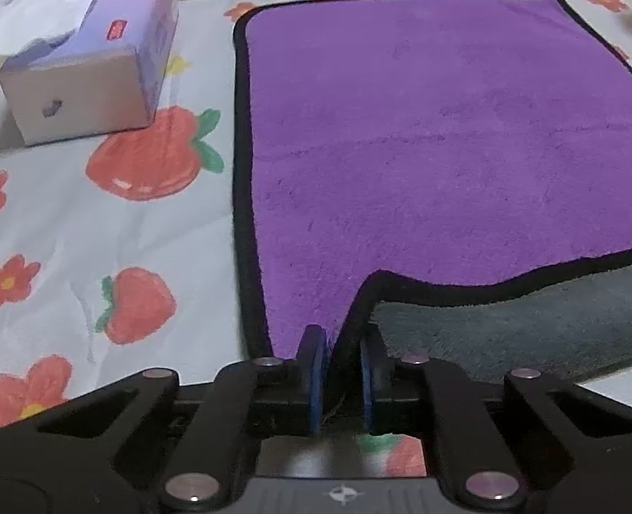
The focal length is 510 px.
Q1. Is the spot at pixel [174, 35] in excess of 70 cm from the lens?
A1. No.

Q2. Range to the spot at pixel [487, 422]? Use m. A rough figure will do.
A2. 0.08 m.

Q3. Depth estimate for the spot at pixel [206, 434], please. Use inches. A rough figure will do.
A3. 3 in.

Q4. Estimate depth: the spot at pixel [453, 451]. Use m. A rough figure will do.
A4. 0.07 m.

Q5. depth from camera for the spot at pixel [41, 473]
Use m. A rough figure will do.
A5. 0.06 m.

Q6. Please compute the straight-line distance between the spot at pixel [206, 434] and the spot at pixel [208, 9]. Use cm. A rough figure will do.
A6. 40 cm.

